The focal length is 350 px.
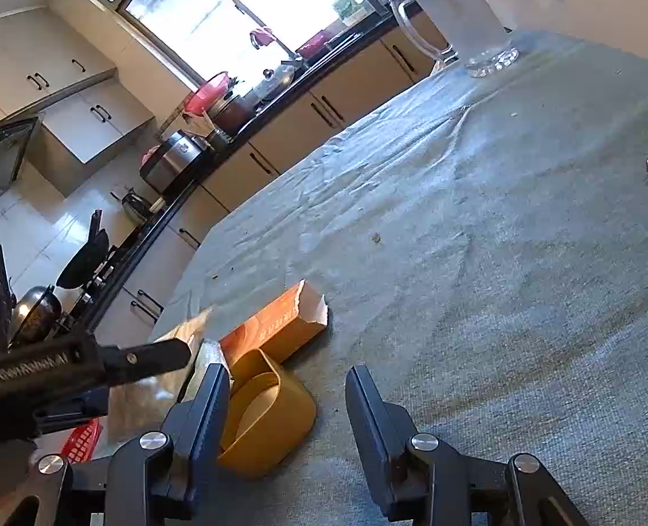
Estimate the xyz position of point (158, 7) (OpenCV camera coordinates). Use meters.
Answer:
(-0.978, -1.655, 1.605)

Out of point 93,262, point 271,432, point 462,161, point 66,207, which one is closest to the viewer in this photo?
point 271,432

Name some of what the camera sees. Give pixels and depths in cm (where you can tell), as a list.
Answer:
- yellow container (269, 420): 16.3 cm
- glass mug (458, 13)
- orange carton (280, 322): 22.3 cm

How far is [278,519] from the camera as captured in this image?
0.455 ft

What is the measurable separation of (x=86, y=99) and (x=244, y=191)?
113.7 cm

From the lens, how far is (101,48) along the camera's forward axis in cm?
164.1

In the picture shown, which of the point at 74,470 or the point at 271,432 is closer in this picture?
the point at 74,470

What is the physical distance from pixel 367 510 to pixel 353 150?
420 millimetres

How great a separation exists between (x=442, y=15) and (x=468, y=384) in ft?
1.368

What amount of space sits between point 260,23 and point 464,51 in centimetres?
176.3

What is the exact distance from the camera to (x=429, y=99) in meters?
0.412

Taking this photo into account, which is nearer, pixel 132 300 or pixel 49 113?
pixel 132 300

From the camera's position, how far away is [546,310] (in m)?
0.135

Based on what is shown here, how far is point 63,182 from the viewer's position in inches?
57.33

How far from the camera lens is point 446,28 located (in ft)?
1.155

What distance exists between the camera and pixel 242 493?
0.165 metres

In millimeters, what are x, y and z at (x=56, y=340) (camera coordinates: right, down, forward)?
(-118, 33, 120)

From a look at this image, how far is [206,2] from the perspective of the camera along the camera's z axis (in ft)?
5.222
